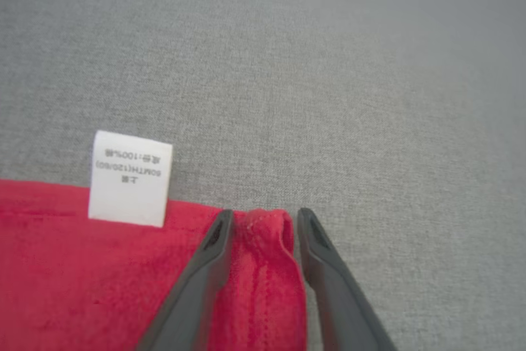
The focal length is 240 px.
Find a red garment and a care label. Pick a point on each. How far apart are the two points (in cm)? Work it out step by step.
Red garment: at (64, 277), depth ≈ 8.3 cm
Care label: at (131, 160), depth ≈ 7.9 cm
Gap in the image plane ≈ 4.8 cm
Depth gap = 8.3 - 7.9 = 0.4 cm
Total distance = √(gap in the image plane² + depth gap²) = √(4.8² + 0.4²) = 4.8 cm
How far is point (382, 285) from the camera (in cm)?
10.0
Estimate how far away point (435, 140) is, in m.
0.141
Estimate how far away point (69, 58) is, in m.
0.120
